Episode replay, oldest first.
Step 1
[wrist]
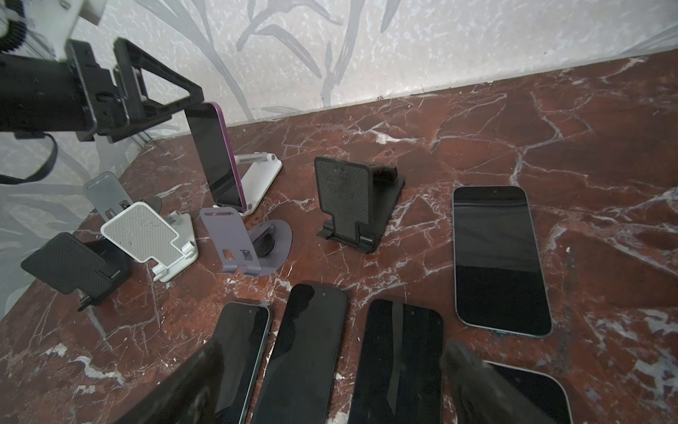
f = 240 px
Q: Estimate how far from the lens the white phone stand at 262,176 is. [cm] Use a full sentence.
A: The distance from the camera to the white phone stand at 262,176 is 41.5 centimeters.
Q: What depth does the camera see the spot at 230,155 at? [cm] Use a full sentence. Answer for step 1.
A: As far as I can tell, the spot at 230,155 is 32.4 centimeters from the camera.
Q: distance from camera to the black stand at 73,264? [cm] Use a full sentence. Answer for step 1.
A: The distance between the lens and the black stand at 73,264 is 35.5 centimeters.
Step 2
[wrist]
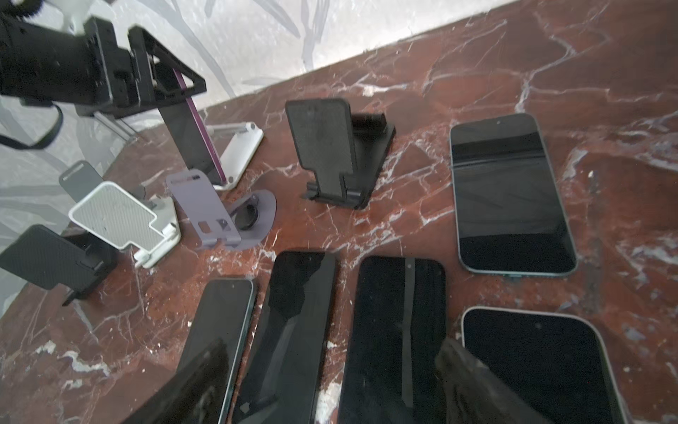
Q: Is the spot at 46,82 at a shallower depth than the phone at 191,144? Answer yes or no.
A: Yes
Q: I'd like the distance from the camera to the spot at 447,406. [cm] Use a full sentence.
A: Relative to the camera, the spot at 447,406 sits at a depth of 8.8 centimeters.
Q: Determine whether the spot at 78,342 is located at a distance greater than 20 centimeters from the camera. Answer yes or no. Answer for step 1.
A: Yes
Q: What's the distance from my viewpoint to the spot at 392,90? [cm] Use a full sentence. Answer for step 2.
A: The picture puts the spot at 392,90 at a depth of 32.8 centimeters.
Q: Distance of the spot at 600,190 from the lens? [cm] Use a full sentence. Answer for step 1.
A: Measured from the camera, the spot at 600,190 is 24.6 centimeters away.
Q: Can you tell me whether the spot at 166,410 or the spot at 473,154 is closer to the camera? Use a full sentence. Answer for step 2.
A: Of the spot at 166,410 and the spot at 473,154, nearest the camera position is the spot at 166,410.
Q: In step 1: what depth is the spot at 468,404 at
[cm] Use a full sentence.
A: The estimated depth of the spot at 468,404 from the camera is 7.9 centimeters.
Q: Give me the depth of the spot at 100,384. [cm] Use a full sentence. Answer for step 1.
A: The scene depth at the spot at 100,384 is 30.4 centimeters.
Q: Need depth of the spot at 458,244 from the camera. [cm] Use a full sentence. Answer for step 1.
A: The estimated depth of the spot at 458,244 from the camera is 25.3 centimeters.
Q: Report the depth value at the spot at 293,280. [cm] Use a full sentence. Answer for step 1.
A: As far as I can tell, the spot at 293,280 is 29.9 centimeters from the camera.
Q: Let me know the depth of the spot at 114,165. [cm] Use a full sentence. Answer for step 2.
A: The distance between the camera and the spot at 114,165 comes out to 58.9 centimeters.
